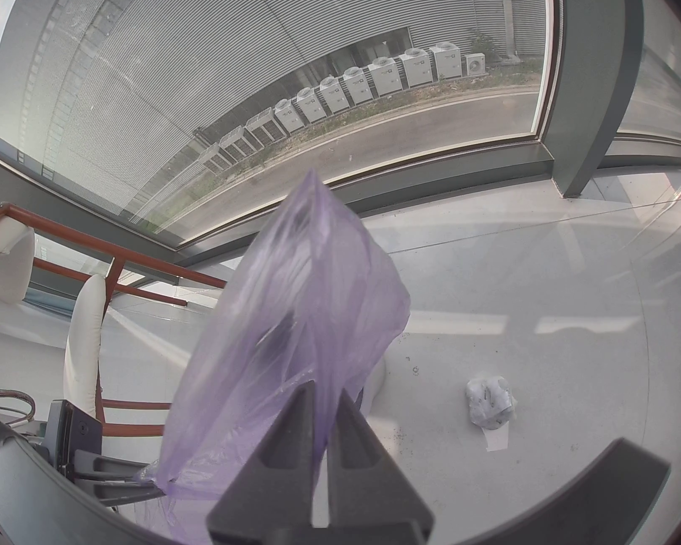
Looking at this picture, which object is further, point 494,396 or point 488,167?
point 488,167

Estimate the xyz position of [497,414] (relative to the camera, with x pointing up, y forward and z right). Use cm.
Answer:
(-24.0, 29.1, 27.4)

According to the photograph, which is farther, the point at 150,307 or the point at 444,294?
the point at 150,307

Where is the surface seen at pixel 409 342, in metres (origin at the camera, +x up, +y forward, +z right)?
(-0.149, 0.448, 0.148)

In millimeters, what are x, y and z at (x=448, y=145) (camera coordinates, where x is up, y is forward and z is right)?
(310, 468, 271)

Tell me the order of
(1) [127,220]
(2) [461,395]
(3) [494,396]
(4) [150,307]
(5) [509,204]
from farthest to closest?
1. (4) [150,307]
2. (1) [127,220]
3. (5) [509,204]
4. (2) [461,395]
5. (3) [494,396]

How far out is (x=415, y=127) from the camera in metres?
0.426

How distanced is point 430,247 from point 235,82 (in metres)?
0.537

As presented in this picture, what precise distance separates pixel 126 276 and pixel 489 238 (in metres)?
1.820

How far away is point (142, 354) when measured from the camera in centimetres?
82.5

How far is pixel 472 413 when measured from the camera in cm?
34.6

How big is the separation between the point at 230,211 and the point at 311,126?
0.404 m

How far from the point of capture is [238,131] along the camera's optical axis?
1.322 ft

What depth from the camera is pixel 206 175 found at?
505mm

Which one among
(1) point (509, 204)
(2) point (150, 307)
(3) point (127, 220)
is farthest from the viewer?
(2) point (150, 307)

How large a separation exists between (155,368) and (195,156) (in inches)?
36.84

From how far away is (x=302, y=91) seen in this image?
1.115 ft

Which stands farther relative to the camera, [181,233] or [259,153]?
[181,233]

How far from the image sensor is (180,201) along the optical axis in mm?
578

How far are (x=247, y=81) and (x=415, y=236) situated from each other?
1.604 ft

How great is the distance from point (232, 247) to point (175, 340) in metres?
0.477

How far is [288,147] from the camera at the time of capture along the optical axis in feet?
1.518

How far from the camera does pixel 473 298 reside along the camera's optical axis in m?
0.425
